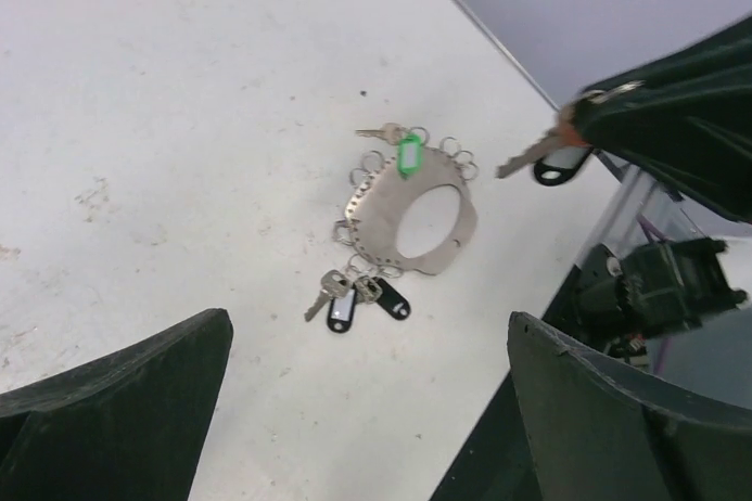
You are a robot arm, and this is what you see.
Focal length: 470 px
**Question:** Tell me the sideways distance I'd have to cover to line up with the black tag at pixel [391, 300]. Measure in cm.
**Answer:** Right: 1.0 cm.

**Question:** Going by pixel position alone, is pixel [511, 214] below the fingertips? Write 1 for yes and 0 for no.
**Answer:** 0.

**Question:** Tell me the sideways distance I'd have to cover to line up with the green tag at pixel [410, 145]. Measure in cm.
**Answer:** Right: 2.9 cm.

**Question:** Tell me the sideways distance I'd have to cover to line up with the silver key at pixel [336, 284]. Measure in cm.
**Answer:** Left: 3.7 cm.

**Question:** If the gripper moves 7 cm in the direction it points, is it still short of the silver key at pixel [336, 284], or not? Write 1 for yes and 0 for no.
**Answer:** 1

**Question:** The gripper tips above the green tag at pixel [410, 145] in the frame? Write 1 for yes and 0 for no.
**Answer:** 0.

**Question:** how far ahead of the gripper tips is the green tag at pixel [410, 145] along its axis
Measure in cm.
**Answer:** Approximately 32.5 cm.

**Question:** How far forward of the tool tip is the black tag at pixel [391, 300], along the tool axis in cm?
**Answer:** Approximately 16.2 cm.

